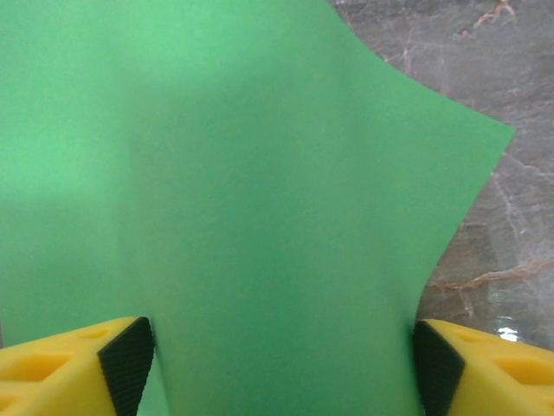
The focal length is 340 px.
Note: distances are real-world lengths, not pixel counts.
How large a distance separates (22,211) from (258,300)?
8.7 centimetres

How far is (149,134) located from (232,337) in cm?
6.4

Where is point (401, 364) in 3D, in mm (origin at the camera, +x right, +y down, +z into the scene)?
(34, 44, 94)

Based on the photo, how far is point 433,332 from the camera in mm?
80

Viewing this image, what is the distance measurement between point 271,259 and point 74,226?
0.225 feet

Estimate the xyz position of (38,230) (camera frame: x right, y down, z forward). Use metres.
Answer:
(-0.083, 0.009, 0.115)

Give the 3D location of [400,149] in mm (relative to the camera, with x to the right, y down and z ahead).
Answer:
(30, -14, 85)

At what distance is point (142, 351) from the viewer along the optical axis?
0.289 feet

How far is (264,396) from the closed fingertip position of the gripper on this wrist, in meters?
0.023

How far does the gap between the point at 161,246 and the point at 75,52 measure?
0.062m

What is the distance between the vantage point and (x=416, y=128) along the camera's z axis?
3.30 inches

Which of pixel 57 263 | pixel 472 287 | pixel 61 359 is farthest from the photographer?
pixel 57 263

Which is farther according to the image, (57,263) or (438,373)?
(57,263)

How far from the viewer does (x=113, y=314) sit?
0.115m

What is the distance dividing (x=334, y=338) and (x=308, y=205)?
0.038 metres

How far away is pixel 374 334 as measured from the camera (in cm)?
9.3

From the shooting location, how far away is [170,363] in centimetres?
10.8

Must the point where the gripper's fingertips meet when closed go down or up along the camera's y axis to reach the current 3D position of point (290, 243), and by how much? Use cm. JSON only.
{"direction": "up", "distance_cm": 2.5}

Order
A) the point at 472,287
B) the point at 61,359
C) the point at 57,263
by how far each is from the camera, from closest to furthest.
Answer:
the point at 61,359
the point at 472,287
the point at 57,263

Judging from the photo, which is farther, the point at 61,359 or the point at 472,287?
the point at 472,287

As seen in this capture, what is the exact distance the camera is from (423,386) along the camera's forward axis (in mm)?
85

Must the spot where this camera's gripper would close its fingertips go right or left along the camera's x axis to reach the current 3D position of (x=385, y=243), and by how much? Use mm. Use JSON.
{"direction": "right", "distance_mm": 28}

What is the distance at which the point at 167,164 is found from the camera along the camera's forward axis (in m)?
0.098

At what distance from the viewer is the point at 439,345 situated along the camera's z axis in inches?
3.04

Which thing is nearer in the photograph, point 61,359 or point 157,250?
point 61,359

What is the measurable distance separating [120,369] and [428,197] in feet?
0.279

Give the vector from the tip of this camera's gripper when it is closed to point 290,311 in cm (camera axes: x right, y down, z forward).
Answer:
(0.2, -0.5, 0.2)
